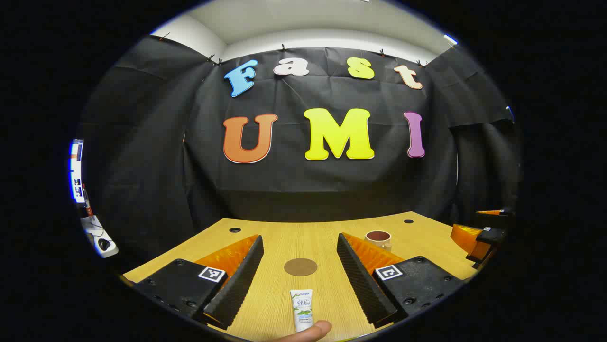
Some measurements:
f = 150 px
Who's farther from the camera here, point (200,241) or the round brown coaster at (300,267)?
Point (200,241).
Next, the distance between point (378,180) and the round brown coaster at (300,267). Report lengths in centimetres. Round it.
~56 cm.
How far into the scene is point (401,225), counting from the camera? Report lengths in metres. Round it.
~0.55 m.
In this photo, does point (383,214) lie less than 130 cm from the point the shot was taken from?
Yes.
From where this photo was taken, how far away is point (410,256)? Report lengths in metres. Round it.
~0.31 m.
